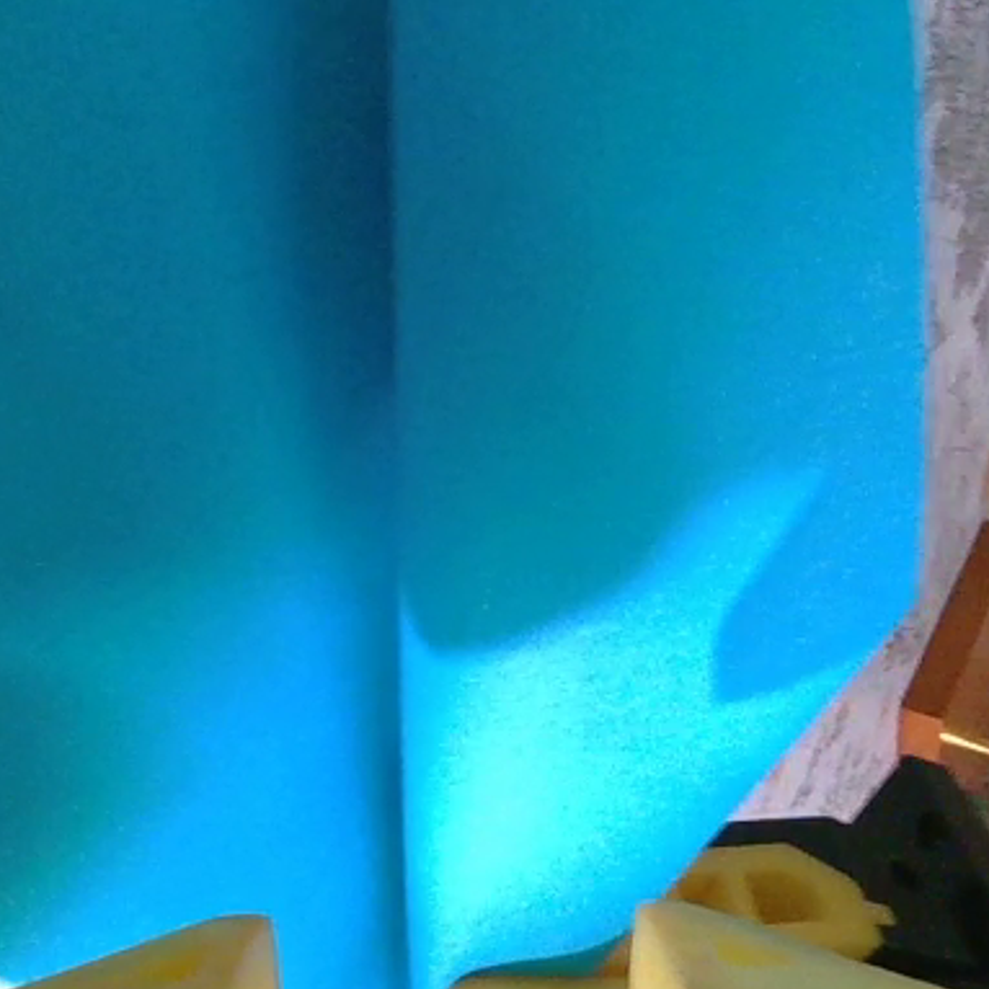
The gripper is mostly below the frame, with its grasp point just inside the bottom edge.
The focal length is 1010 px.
For a straight-on approach to the turquoise paper sheet located at (344, 401), what lateral and vertical repositioning does the gripper need first? Answer: 0.012 metres left / 0.043 metres up
How far in the gripper's pointing direction does the turquoise paper sheet located at (344, 401) lie beyond the fingertips? Answer: 0.037 metres
